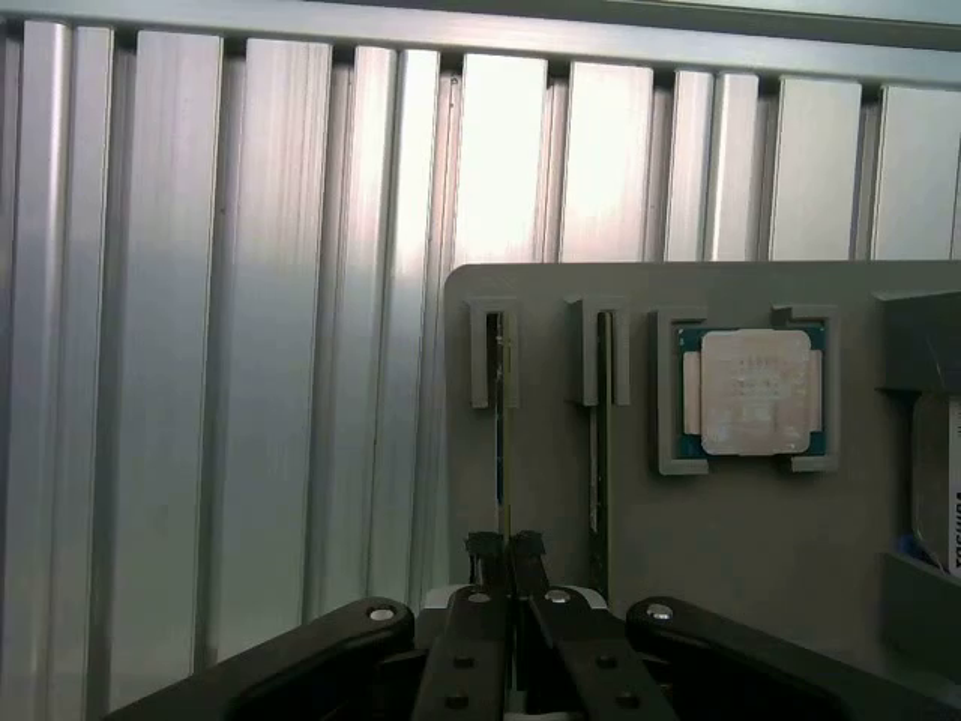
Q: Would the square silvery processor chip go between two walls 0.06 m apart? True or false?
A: True.
